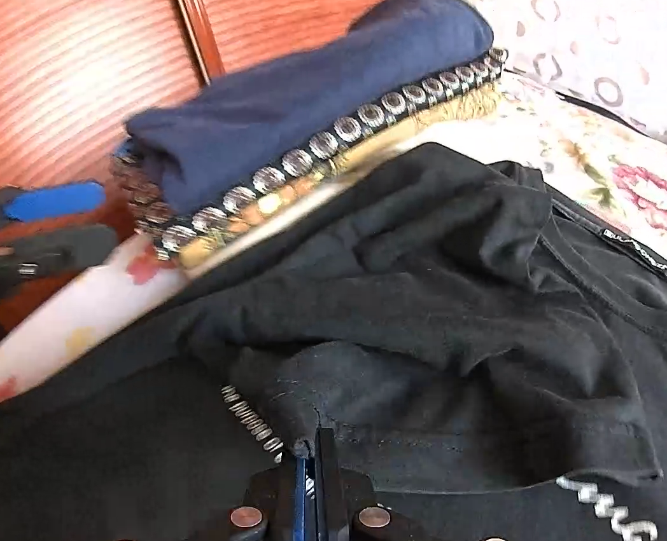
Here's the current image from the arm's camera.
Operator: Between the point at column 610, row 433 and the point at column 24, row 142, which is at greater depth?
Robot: I think the point at column 24, row 142.
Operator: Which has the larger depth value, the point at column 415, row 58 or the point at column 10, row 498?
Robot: The point at column 415, row 58, by depth.
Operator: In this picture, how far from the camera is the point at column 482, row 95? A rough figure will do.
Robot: Maybe 0.23 m.
